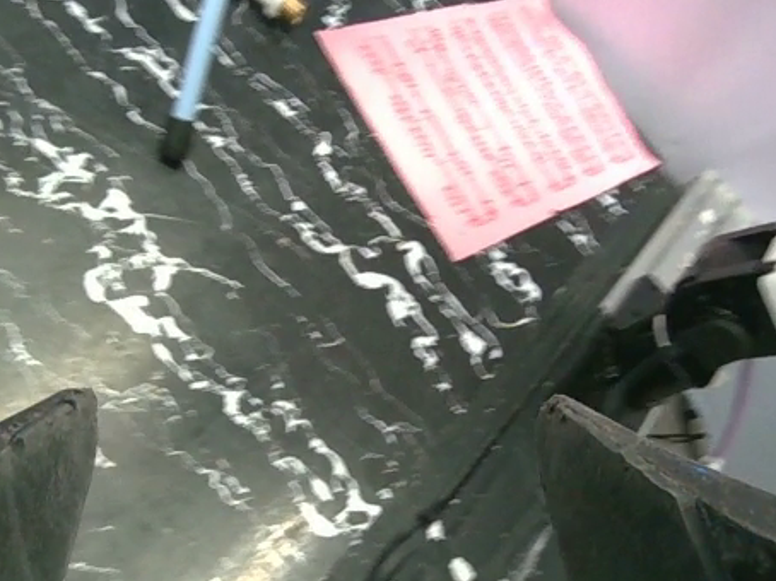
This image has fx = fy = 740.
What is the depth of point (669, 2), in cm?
67.2
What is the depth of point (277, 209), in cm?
49.3
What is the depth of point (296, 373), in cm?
45.3
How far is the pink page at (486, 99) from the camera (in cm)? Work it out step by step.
Physical span ≈ 20.9 cm
Endpoints: (433, 11), (555, 212)
Span in pixels = √((555 − 433)² + (212 − 11)²) = 235 px
Depth = focal length × physical span / span in pixels = 740 × 20.9 / 235 = 65.8 cm
